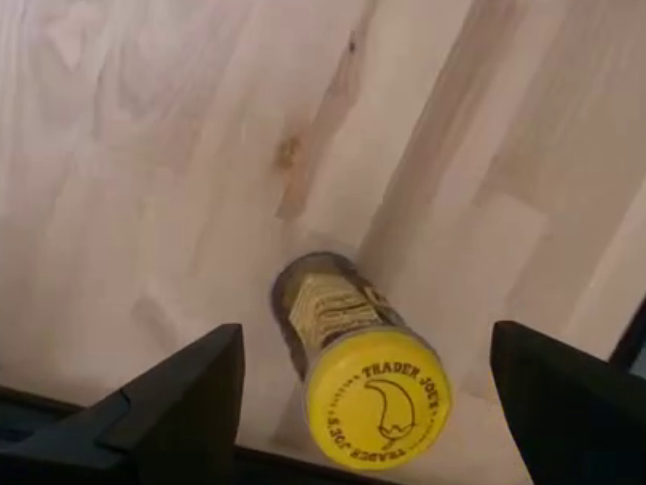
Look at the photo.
sensor-to-pixel (546, 193) distance = 28 cm
pixel (327, 205) minus pixel (201, 457) depth = 17 cm
nearer item, pixel (248, 479) vs pixel (487, 469) = pixel (248, 479)
direct distance pixel (248, 479)–pixel (327, 205) = 15 cm
distance pixel (546, 193) to pixel (417, 115) = 9 cm
pixel (235, 131) distance from pixel (487, 469) = 26 cm
